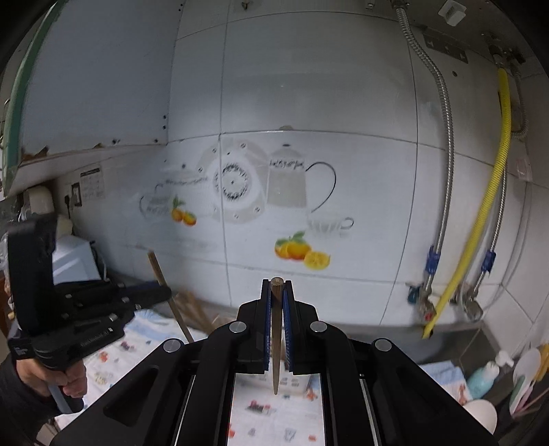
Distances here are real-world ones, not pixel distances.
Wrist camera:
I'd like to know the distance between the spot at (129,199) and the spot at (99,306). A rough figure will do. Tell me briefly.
Approximately 16 in.

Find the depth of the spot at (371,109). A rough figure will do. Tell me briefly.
About 10 in from the camera.

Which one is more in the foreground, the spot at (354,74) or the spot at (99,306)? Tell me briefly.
The spot at (99,306).

